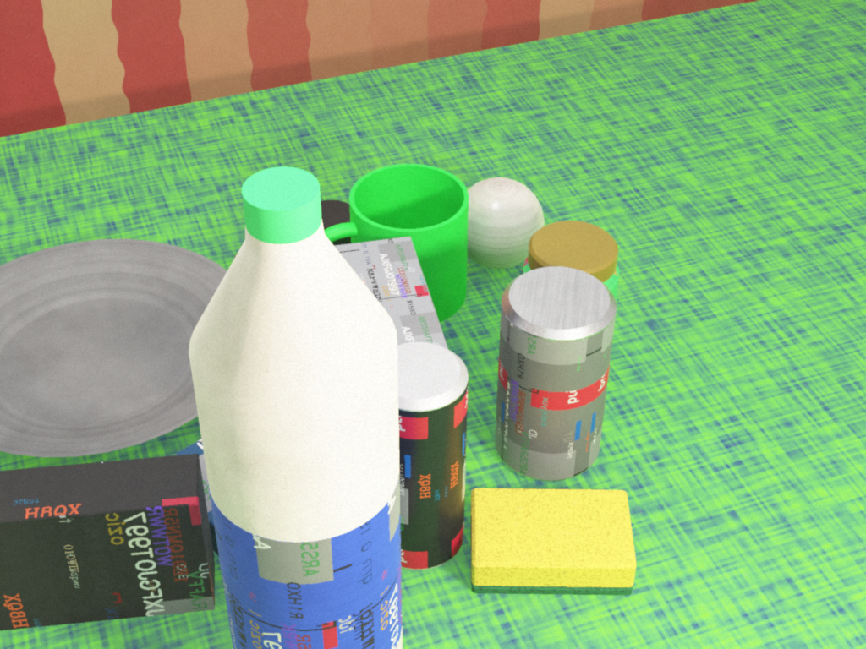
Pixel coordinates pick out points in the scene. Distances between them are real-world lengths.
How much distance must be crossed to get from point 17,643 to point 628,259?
50.9 cm

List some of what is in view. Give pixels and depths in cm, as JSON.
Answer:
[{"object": "can", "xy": [553, 372], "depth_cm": 76.3}, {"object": "plate", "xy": [99, 345], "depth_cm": 91.6}]

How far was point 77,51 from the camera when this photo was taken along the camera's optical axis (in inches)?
48.26

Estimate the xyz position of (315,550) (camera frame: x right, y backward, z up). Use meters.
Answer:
(-0.052, -0.591, -0.100)

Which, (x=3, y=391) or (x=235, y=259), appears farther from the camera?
(x=3, y=391)

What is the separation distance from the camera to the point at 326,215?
99.7 cm

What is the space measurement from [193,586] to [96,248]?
331 millimetres

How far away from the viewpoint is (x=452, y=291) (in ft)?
3.064

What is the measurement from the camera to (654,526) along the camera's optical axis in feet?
2.619

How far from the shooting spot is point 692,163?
109.9 cm

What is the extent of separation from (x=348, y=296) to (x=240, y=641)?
0.697 ft

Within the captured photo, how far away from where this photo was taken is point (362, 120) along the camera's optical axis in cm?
114.9

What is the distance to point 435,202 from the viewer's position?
95.8 centimetres

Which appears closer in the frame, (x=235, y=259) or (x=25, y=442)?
(x=235, y=259)

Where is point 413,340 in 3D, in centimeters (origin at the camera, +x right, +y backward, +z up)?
(-1.2, -80.3, -1.0)

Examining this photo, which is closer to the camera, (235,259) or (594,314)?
(235,259)

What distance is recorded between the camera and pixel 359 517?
590 mm

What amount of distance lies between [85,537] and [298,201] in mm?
276
